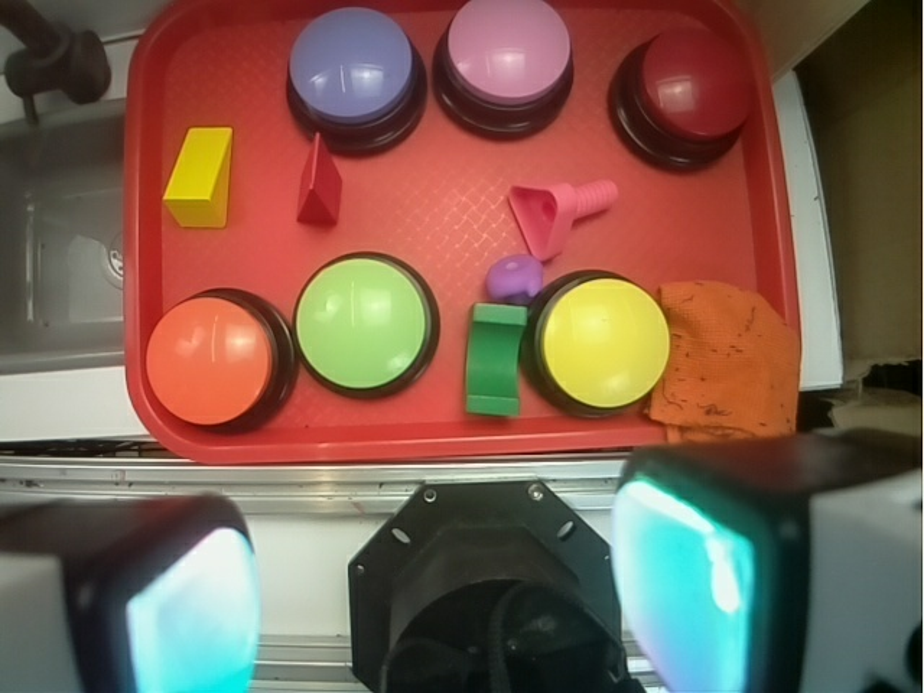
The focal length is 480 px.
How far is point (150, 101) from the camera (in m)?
0.293
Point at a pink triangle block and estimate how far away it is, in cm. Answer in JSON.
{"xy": [547, 217], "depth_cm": 27.2}
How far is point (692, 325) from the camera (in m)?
0.264
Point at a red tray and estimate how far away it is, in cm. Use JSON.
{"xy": [435, 435], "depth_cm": 28.5}
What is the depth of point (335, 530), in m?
0.288
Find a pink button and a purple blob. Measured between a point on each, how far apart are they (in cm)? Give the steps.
Pink button: at (506, 49), depth ~ 26.4 cm
Purple blob: at (513, 279), depth ~ 26.9 cm
Difference across the image ~ 13.2 cm
Depth difference = 26.9 - 26.4 = 0.5 cm
Distance = sqrt(difference across the image**2 + depth difference**2) = sqrt(13.2**2 + 0.5**2) = 13.2 cm
